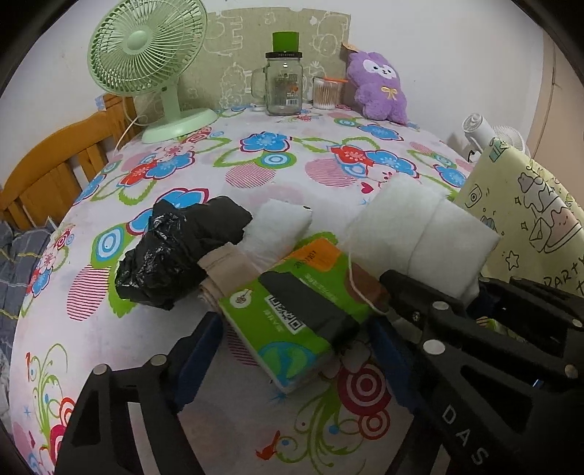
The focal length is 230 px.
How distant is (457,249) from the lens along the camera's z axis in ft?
0.291

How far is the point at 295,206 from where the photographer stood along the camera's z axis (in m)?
0.158

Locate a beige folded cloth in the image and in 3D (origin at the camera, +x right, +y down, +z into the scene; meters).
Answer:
[223,270], at (-0.040, 0.009, 0.121)

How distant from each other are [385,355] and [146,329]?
0.440ft

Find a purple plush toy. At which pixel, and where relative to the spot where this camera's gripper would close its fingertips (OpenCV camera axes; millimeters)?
(380,88), offset (190, -404, 238)

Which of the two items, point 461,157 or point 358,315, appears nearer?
point 358,315

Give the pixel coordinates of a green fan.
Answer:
[153, 66]

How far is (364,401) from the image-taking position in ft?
0.305

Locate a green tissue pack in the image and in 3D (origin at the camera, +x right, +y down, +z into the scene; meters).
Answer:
[292,311], at (-0.001, 0.026, 0.103)

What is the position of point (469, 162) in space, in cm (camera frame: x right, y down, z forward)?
(57.2, -30.4, 52.0)

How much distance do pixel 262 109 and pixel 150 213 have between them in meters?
0.388

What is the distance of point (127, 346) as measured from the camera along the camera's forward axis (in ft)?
0.341

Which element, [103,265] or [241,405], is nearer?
[241,405]

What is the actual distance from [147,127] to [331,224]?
1.533ft

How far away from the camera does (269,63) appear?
1.023 feet

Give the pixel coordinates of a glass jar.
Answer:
(284, 84)

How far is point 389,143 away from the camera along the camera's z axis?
310 mm

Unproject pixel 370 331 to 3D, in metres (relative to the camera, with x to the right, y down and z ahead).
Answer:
(0.038, 0.038, 0.104)

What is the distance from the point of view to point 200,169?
239 mm

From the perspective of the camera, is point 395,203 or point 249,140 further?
point 249,140

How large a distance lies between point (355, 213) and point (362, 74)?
433mm

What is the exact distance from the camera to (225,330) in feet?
0.386

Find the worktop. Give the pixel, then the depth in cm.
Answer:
(256, 172), 22.8 cm
